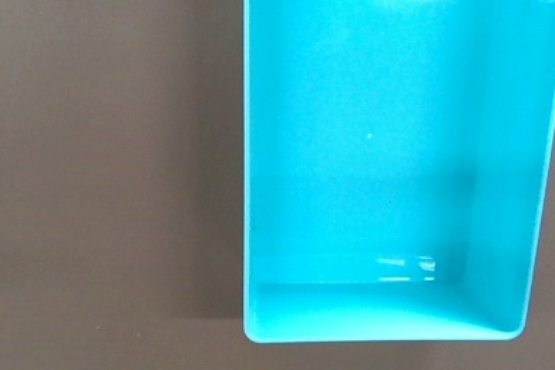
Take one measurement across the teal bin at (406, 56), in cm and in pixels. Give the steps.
Actual size ≈ 25.7 cm
Edge pixels: (245, 138), (551, 138)
Apparent size = 551 - 245 = 306 px
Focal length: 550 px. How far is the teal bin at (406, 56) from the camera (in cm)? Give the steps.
Distance = focal length · actual size / apparent size = 550 · 25.7 / 306 = 46.2 cm
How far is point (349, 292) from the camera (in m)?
0.549
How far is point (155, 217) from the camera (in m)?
0.550
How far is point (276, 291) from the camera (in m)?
0.554
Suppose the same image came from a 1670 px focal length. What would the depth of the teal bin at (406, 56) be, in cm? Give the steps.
Distance = focal length · actual size / apparent size = 1670 · 25.7 / 306 = 140.3 cm
